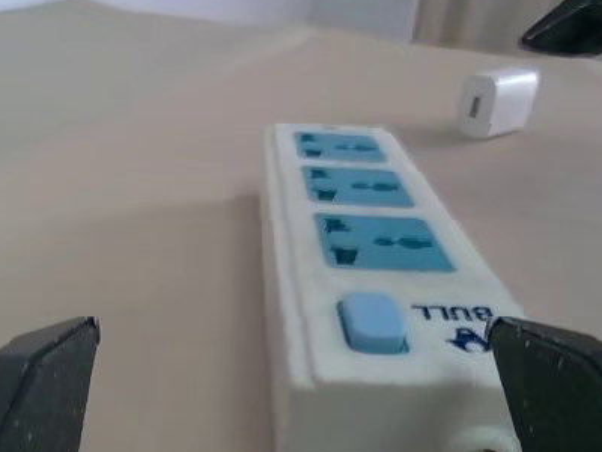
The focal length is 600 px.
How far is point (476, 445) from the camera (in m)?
0.120
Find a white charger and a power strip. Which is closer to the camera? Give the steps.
White charger: at (497, 97), depth ~ 35.4 cm
Power strip: at (383, 296), depth ~ 13.6 cm
Comparison: 13.6 < 35.4
Closer: power strip
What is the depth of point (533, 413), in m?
0.088
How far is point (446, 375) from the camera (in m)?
0.116
